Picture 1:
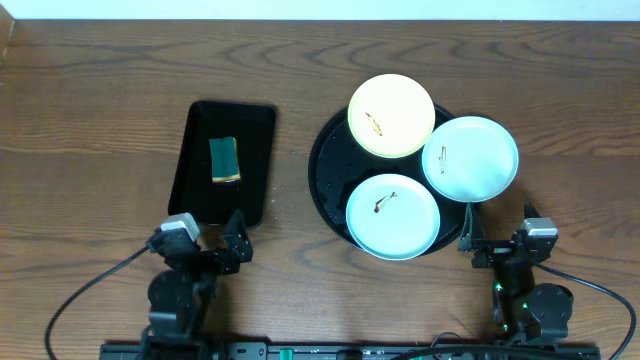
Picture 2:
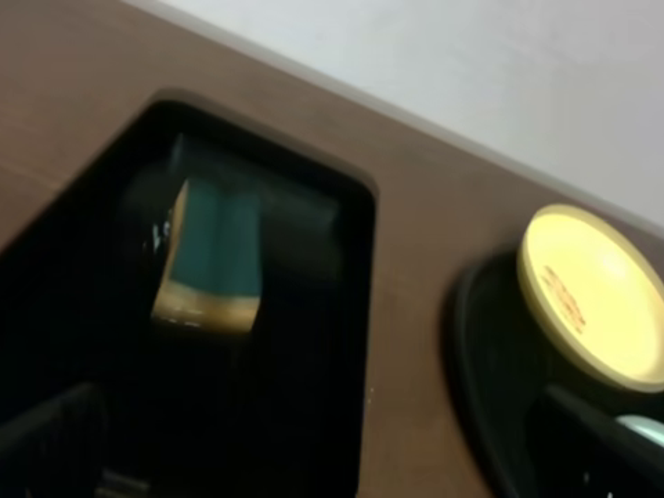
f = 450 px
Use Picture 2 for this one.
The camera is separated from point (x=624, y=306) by 44.9 cm.
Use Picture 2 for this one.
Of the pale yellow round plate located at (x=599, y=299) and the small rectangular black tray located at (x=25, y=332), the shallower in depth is the small rectangular black tray.
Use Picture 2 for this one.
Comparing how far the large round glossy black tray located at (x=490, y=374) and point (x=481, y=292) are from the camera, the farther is point (x=481, y=292).
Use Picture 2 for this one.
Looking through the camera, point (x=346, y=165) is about 44.6 cm away.
